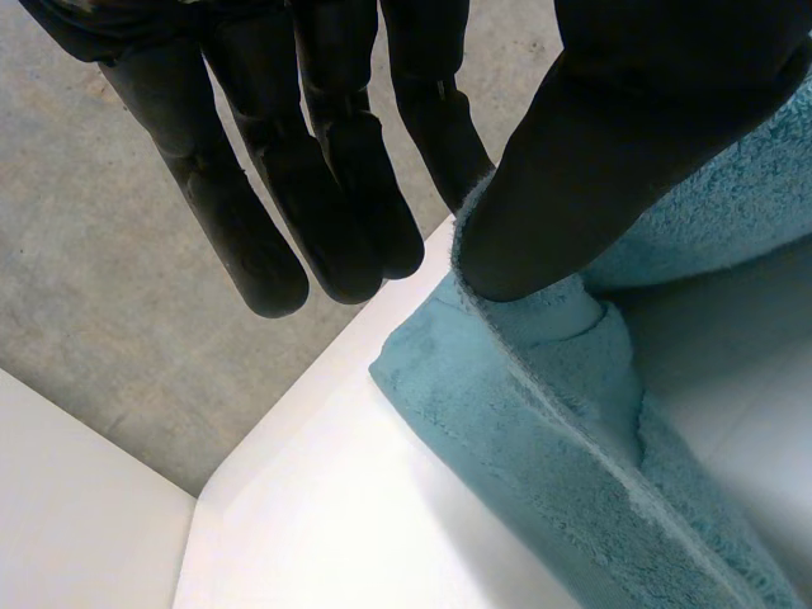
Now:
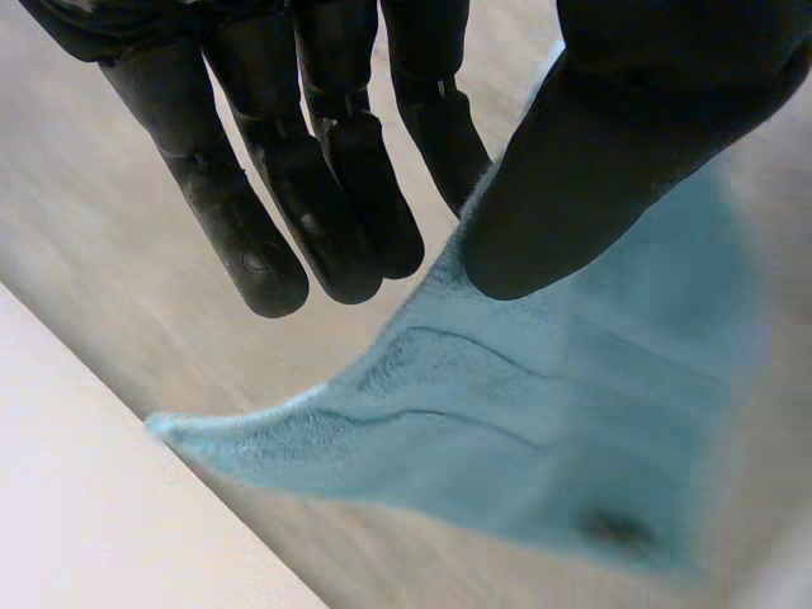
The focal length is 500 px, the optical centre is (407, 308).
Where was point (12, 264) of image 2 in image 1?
out of view
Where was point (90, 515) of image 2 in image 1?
out of view
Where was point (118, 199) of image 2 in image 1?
out of view
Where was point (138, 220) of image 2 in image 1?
out of view
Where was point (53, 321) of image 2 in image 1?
out of view
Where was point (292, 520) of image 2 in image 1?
[45, 348]
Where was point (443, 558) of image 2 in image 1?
[206, 383]
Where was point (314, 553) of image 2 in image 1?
[71, 379]
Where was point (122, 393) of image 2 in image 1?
out of view
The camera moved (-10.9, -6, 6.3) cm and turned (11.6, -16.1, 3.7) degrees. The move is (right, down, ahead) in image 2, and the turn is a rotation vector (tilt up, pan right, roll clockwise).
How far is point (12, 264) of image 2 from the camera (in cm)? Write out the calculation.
Same point in image 1: out of view, so can't triangulate
Depth by eye: about 69.3 cm
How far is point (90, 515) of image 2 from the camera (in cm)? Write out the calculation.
Same point in image 1: out of view, so can't triangulate
Depth by eye: about 55.7 cm
